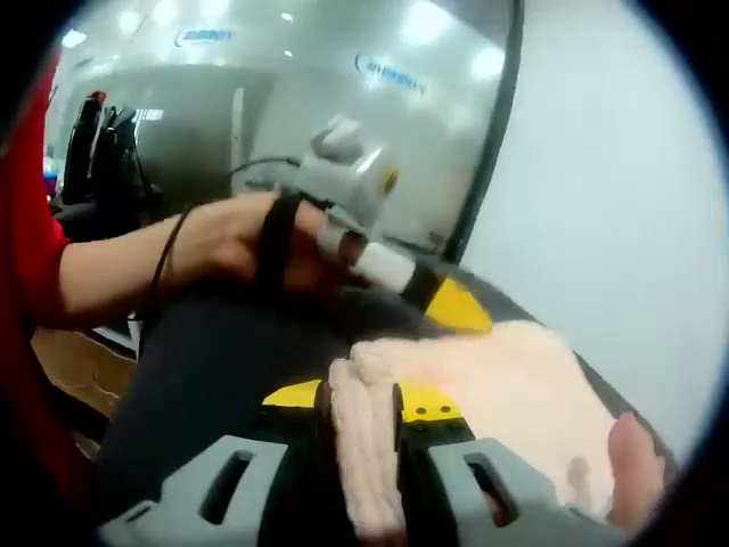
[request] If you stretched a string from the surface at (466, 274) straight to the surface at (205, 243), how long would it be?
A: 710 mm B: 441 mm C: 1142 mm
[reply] A
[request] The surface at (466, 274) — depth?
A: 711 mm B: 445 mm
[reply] A
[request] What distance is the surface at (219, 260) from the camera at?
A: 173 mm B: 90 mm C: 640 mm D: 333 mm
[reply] A
